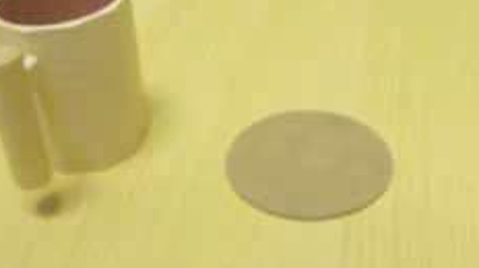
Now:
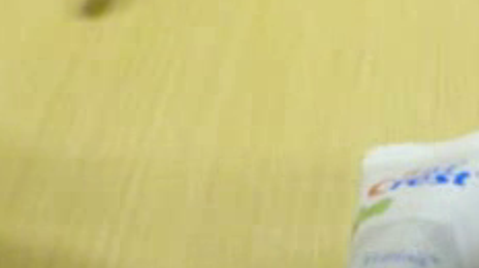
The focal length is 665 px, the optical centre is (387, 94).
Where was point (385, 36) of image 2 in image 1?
[264, 265]
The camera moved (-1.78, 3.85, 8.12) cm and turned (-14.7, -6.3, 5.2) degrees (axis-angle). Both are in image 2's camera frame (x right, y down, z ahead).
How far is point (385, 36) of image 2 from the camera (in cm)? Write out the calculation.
Match in image 1: (264, 265)
Lens distortion: too large to triangulate
Depth by eye ≈ 23.5 cm
